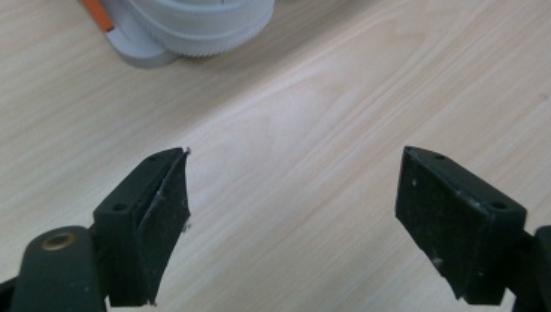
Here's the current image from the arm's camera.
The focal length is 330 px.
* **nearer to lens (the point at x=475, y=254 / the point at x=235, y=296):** the point at x=475, y=254
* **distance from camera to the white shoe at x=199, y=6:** 15.9 centimetres
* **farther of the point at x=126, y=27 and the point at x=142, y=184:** the point at x=126, y=27
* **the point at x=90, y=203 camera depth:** 17.4 centimetres
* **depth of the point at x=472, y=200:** 7.2 centimetres
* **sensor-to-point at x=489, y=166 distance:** 21.1 centimetres
